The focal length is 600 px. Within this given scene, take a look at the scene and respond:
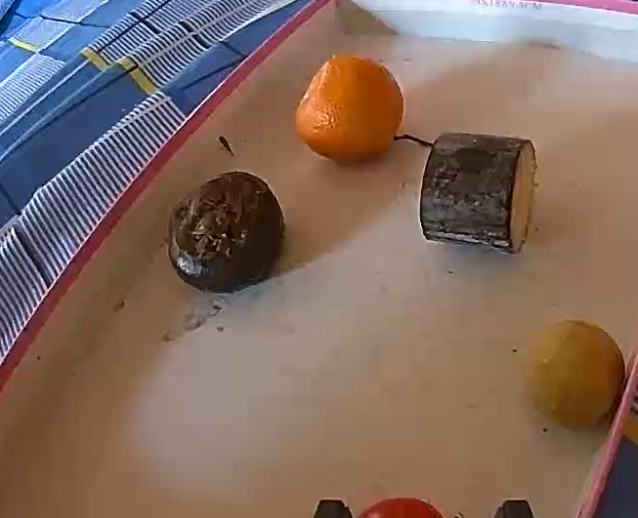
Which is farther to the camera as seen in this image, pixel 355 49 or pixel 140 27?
pixel 140 27

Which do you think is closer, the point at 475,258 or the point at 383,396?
the point at 383,396

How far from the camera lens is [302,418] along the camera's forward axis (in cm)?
17.0

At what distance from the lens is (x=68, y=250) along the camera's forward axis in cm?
27.0

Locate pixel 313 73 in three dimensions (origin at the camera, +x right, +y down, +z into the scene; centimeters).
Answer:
(-0.5, -9.2, 28.8)

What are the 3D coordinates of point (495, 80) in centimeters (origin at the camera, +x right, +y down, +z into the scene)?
(7.3, -7.9, 24.5)

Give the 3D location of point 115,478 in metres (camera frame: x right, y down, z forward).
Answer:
(-0.069, 0.068, 0.179)

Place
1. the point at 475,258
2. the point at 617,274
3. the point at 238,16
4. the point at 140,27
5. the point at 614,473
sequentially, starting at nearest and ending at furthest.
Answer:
1. the point at 614,473
2. the point at 617,274
3. the point at 475,258
4. the point at 238,16
5. the point at 140,27

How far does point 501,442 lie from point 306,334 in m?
0.072

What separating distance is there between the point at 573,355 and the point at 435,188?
6.3 centimetres

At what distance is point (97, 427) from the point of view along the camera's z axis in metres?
0.195

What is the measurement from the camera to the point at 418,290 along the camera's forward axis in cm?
18.5

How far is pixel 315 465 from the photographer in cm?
15.9

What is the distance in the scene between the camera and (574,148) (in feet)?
0.670

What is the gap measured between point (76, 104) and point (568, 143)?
0.963 ft

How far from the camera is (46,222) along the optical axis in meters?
0.280

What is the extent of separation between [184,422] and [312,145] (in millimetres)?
111

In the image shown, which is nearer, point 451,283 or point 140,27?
point 451,283

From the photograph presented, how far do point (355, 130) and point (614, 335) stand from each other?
0.378 feet

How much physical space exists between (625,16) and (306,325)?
0.183 metres

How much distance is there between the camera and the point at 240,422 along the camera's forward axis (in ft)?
0.578

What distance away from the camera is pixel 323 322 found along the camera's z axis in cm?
18.9

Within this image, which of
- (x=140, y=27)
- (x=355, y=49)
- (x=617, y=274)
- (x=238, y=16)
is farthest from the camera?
(x=140, y=27)
